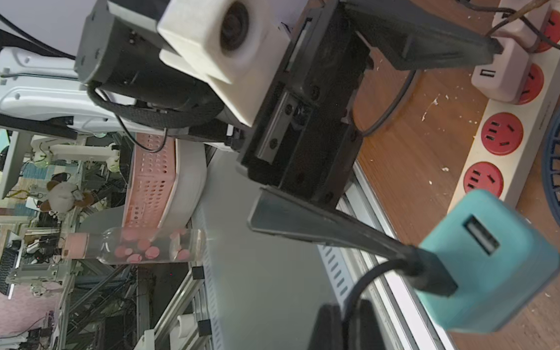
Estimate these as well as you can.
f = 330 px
[request] In this picture, how far from the camera is the cream power strip located at x=533, y=81? (in centimeters) Number only.
[reply] 23.7
[request] Is the adapter located at x=487, y=260 out past 4.1 centimetres from the camera? Answer yes or no.
[reply] Yes
[request] Could you tell me how far apart the cream power strip located at x=533, y=81 and the adapter located at x=487, y=260 really are? (in centimeters) Number only.
[reply] 22.7
[request] How far is the surface at x=31, y=17 from me, looking through this camera? (in centimeters) Number only.
[reply] 56.1
[request] I want the one farther from the camera, the surface at x=355, y=65 or the surface at x=496, y=314.
[reply] surface at x=355, y=65
[request] From the camera's point of view, is the surface at x=355, y=309 more than 6 centimetres away? Answer yes or no.
[reply] Yes
[request] is the surface at x=324, y=258 further away than 30 centimetres from cam
Answer yes or no.
[reply] Yes
[request] Estimate the distance that separates the surface at x=31, y=17 and the surface at x=110, y=256. (in centimeters) Number only.
[reply] 42.9
